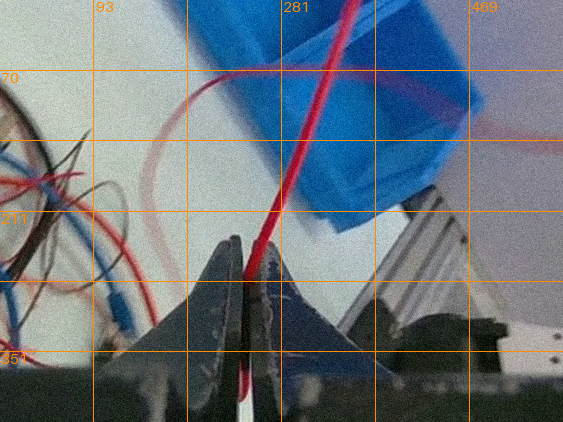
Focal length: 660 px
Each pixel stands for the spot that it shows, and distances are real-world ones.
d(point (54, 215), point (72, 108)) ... 10 centimetres
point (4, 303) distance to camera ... 40 centimetres
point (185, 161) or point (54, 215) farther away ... point (185, 161)
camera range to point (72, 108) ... 48 centimetres
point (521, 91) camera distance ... 71 centimetres
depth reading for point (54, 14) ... 49 centimetres
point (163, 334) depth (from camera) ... 9 centimetres
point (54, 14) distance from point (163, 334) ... 46 centimetres
